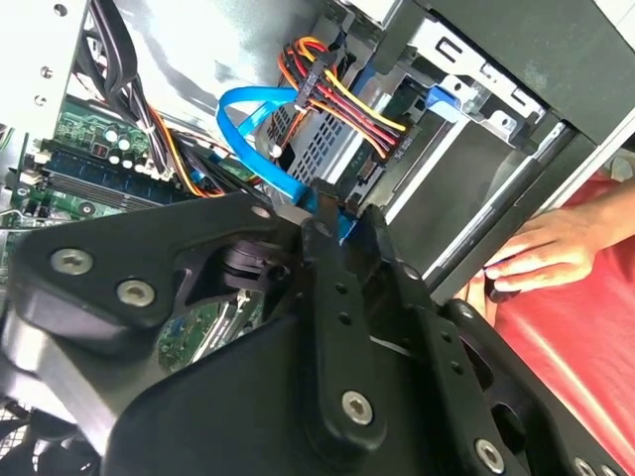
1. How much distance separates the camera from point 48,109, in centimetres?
13.2 cm
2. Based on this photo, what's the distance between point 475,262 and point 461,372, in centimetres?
15.4 cm
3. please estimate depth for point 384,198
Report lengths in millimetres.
208 mm
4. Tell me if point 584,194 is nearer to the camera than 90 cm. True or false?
true
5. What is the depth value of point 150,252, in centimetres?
8.2 cm
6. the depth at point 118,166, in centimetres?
29.0 cm
